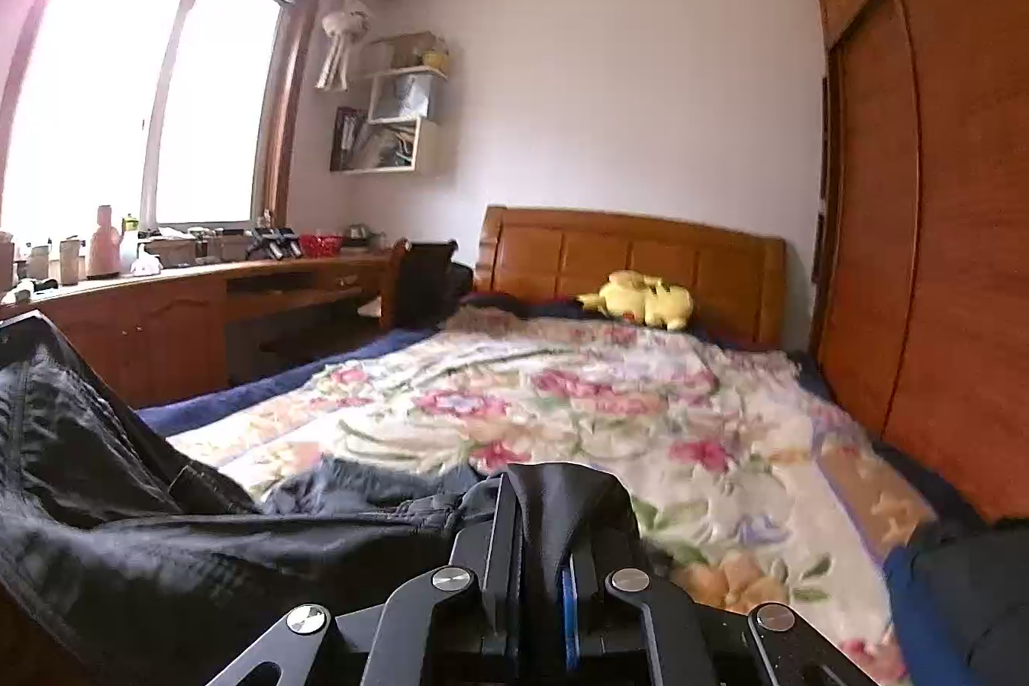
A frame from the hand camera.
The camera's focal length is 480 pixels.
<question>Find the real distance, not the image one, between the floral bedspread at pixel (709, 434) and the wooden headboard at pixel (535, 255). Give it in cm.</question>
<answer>139.5 cm</answer>
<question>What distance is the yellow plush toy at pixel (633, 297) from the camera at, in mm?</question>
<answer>1857 mm</answer>
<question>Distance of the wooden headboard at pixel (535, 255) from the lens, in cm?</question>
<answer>211.8 cm</answer>
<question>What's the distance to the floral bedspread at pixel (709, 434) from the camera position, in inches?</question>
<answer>37.2 in</answer>
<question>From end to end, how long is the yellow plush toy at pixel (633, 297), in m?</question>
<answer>0.374 m</answer>
